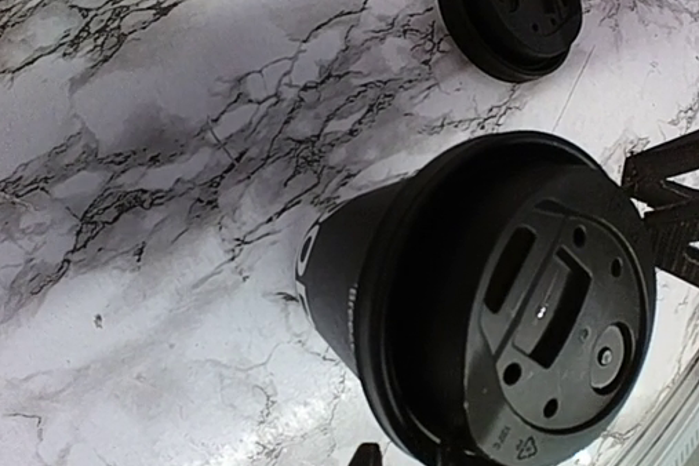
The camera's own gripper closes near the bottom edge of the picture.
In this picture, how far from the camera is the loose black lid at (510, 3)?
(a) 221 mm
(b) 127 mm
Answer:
a
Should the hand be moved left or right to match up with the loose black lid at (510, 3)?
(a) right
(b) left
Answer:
a
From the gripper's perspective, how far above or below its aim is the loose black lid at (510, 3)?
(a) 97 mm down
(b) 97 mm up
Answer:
b
